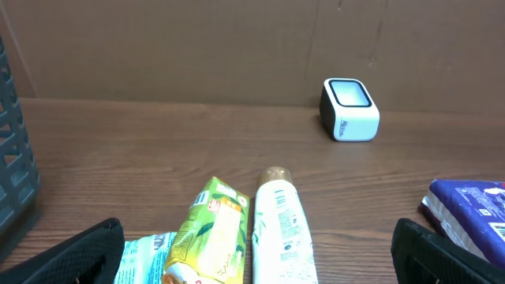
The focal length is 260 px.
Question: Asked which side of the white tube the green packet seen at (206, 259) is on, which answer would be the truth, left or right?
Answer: left

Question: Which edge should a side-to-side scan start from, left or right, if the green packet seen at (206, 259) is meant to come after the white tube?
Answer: right

